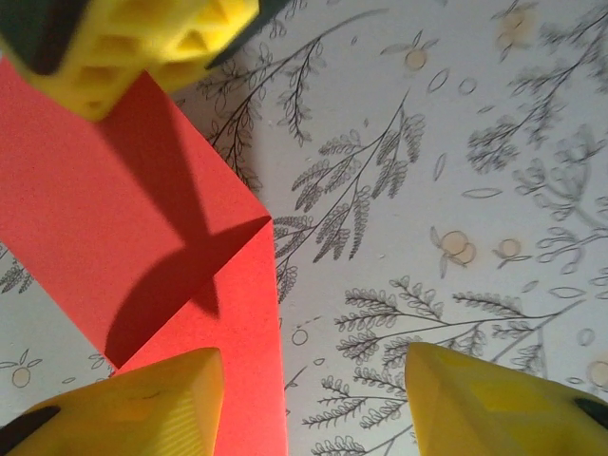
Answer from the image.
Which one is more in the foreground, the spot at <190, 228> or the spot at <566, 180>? spot at <190, 228>
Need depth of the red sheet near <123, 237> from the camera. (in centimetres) 10.8
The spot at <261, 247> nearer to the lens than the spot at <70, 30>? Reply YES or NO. NO
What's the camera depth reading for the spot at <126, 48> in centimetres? 7.6
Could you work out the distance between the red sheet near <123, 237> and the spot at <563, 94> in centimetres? 16.4
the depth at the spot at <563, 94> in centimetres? 13.9
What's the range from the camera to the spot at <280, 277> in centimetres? 14.6
